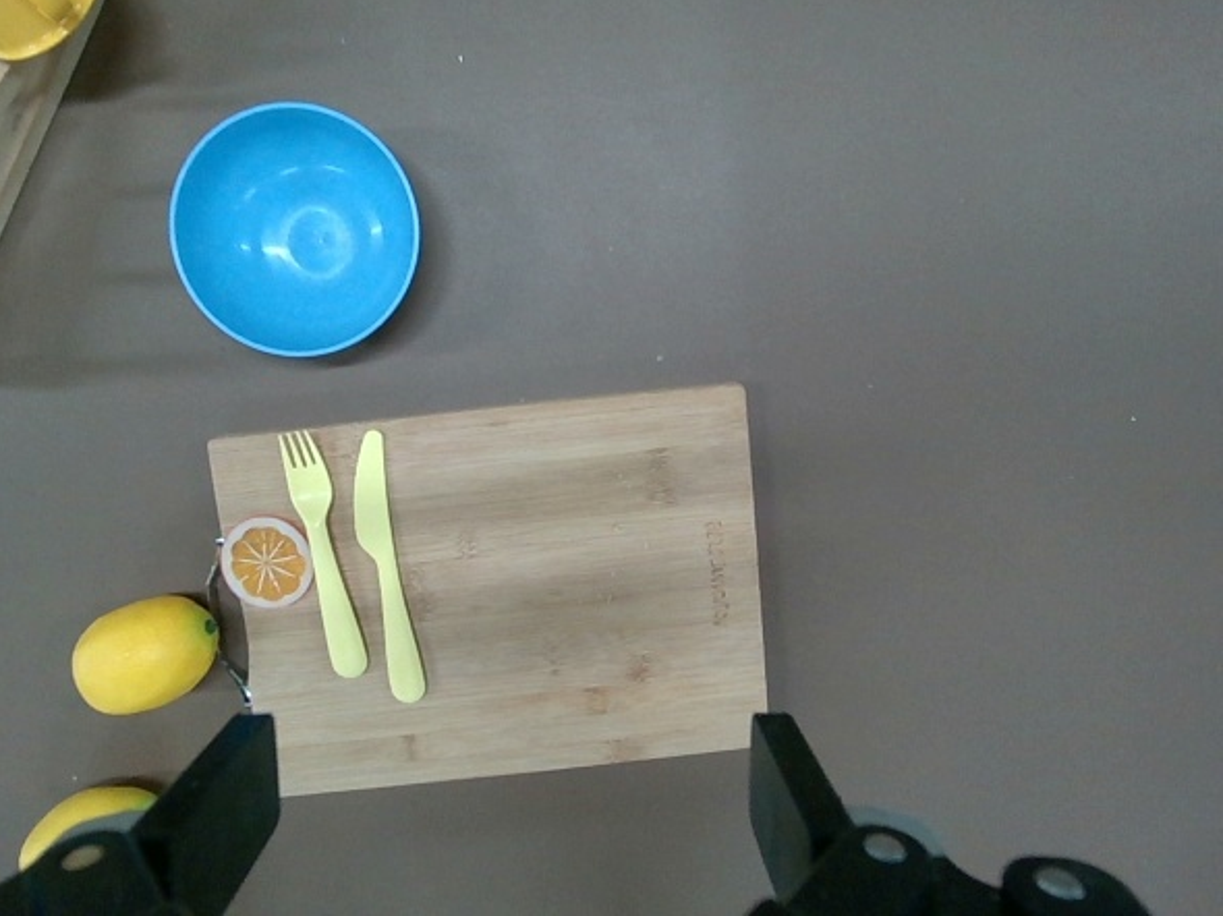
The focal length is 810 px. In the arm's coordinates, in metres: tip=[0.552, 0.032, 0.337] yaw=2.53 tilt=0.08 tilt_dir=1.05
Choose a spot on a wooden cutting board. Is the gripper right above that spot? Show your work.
Wooden cutting board: pixel (562, 544)
Where the gripper would land: (545, 441)
Error right in the picture ≈ 0.009 m
Error up in the picture ≈ -0.063 m
Picture right, in the arm's axes = (cos(yaw), sin(yaw)) = (cos(2.53), sin(2.53)) = (-0.819, 0.574)
Picture up, in the arm's axes = (-sin(yaw), cos(yaw)) = (-0.574, -0.819)
Move = error right × picture right + error up × picture up = 0.009 × (-0.819, 0.574) + (-0.063) × (-0.574, -0.819) = (0.029, 0.057) m
Goal = tip + move = (0.552, 0.032) + (0.029, 0.057) = (0.581, 0.089) m
Distance to move = √(0.029² + 0.057²) = 0.064 m
Lined up (within 0.02 m)? 0.064 ≥ 0.02, so no
